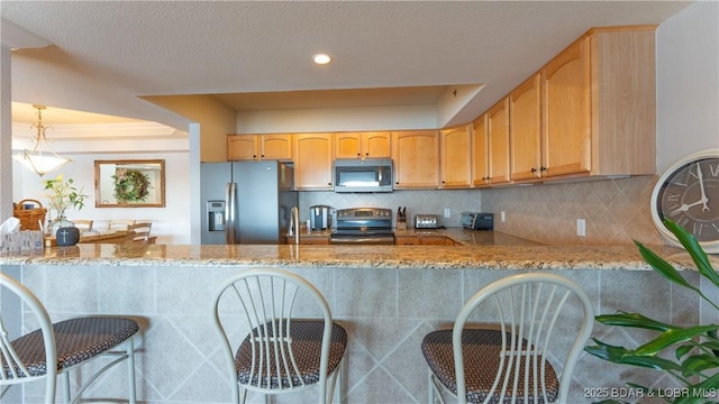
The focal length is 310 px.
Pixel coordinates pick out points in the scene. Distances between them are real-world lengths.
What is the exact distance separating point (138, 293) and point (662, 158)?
254 cm

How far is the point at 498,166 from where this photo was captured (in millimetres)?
2635

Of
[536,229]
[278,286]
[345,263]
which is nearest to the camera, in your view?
[345,263]

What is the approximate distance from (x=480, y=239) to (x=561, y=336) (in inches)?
60.0

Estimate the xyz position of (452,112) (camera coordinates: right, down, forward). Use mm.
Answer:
(918, -884, 3082)

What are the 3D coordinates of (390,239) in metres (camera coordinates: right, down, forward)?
(0.32, 0.39, 3.25)

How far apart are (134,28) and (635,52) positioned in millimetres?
2408

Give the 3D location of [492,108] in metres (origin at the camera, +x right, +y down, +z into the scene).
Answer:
(1.17, -0.82, 2.73)

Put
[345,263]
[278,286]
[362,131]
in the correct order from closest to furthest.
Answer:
[345,263] < [278,286] < [362,131]

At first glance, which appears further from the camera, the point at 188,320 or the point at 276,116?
the point at 276,116

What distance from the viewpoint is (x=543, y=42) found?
5.36ft

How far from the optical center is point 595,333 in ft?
4.32

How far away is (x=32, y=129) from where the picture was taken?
198 inches

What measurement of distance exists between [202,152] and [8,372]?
2.40 m

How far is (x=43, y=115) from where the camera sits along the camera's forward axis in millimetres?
4344

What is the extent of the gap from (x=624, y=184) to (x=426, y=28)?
1320 mm

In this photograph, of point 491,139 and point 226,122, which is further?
point 226,122

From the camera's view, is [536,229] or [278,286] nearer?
[278,286]

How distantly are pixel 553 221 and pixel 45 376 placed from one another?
284cm

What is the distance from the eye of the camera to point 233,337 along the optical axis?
1.44 metres

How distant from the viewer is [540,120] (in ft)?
6.37

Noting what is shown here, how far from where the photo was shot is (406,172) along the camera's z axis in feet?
11.9

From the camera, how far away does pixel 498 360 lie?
108cm
